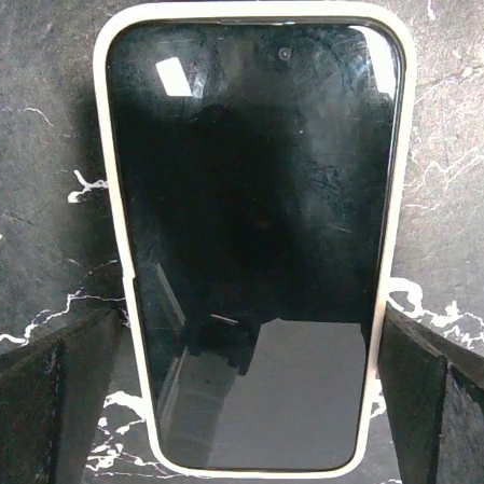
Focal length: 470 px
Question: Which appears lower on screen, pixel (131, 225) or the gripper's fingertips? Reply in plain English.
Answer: In the camera image, the gripper's fingertips appear lower than pixel (131, 225).

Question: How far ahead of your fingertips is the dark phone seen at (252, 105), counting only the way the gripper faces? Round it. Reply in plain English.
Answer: Depth-wise, along the approach, the dark phone seen at (252, 105) lies in front of the fingers by 2 cm.

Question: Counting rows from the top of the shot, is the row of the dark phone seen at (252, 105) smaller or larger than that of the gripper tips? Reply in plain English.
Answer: The row number is smaller for the dark phone seen at (252, 105).

